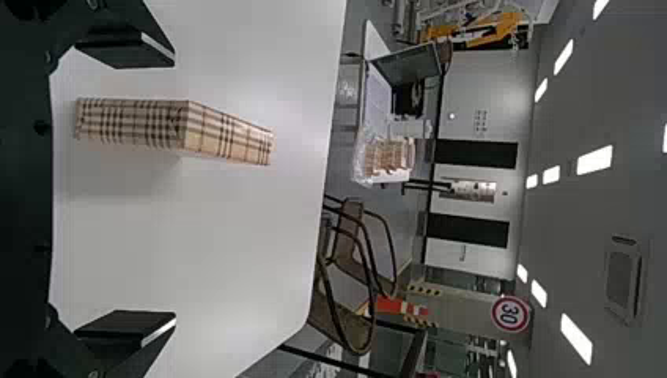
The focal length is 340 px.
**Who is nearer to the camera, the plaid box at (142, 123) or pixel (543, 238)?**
the plaid box at (142, 123)

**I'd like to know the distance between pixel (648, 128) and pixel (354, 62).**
374 centimeters

